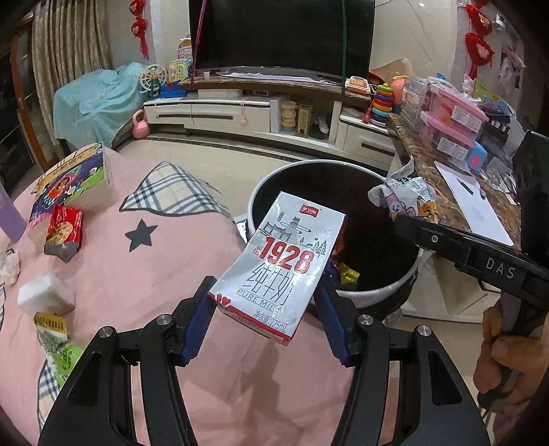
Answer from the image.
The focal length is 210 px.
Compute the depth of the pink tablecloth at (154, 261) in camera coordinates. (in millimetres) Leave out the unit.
205
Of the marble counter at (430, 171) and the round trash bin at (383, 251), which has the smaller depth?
round trash bin
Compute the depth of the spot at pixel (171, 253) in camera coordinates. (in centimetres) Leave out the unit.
21
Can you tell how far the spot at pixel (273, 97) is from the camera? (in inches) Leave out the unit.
44
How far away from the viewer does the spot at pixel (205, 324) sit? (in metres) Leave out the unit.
0.09
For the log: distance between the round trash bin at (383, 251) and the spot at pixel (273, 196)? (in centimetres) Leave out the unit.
17
